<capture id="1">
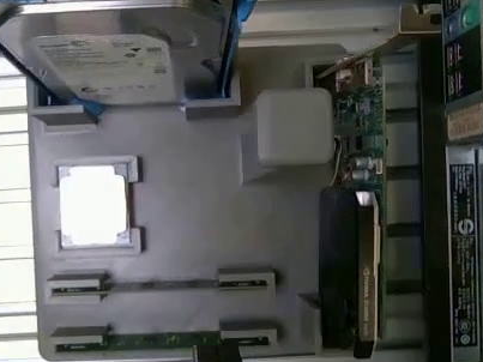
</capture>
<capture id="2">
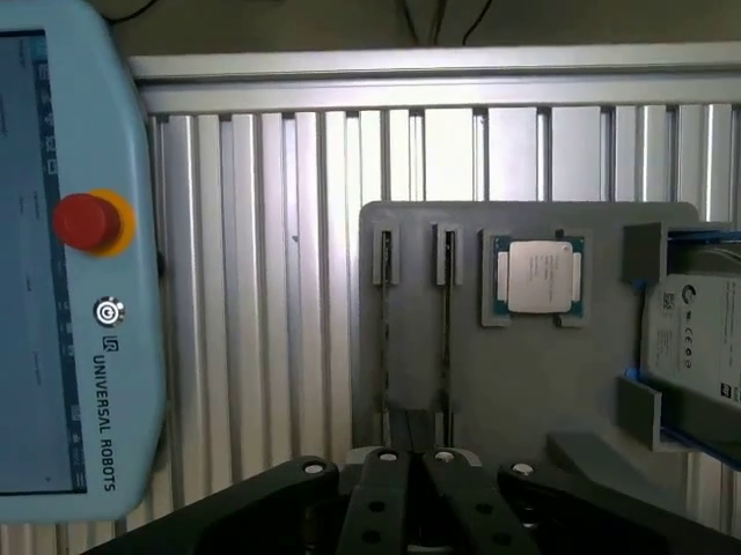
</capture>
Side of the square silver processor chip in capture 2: right.
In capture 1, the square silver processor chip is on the left.
